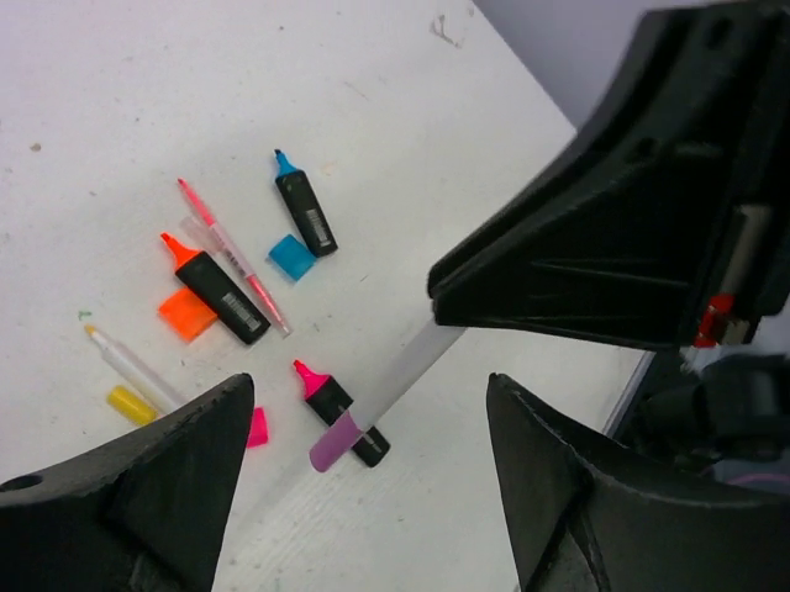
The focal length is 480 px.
If this photo were printed on thin paper and viewed from the front, which side would the small orange cap located at (185, 311) be on, left or right? Answer in JSON.

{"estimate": "left"}

Want the small orange cap located at (185, 311) closer to the image centre? Push it from which side, right or left? Answer in JSON.

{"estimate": "left"}

